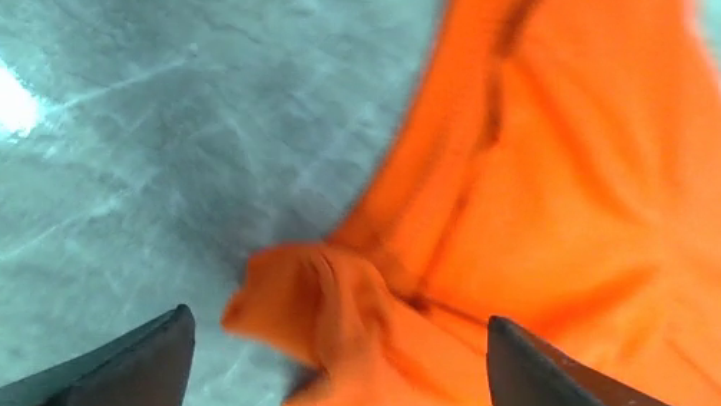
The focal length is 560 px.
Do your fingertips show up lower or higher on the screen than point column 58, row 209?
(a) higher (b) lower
b
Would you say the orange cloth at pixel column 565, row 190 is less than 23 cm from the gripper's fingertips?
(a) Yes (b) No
a
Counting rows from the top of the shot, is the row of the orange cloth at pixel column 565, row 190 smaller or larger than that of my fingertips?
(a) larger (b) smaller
b
